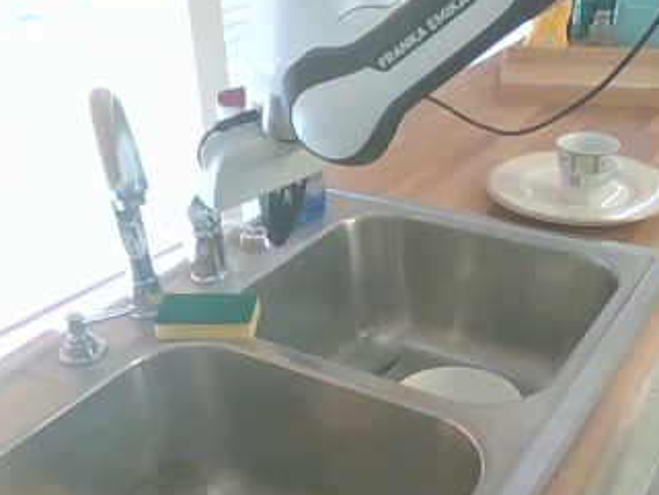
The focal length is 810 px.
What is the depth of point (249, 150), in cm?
77.3
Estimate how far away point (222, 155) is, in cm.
76.0
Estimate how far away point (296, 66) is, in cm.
63.0
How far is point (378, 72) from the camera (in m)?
0.600
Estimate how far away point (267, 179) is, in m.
0.816
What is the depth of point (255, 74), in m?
0.742
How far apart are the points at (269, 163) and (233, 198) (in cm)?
5.1
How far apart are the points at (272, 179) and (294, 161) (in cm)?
3.0
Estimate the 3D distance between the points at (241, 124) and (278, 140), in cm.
4.3
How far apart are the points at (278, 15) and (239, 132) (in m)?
0.123
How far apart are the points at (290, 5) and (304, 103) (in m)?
0.107
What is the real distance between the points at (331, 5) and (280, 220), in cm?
25.8
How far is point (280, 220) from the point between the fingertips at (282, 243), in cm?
5.2
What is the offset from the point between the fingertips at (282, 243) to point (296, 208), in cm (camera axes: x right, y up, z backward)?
2.0, 3.2, 4.5
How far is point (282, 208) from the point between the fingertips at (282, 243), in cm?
6.7
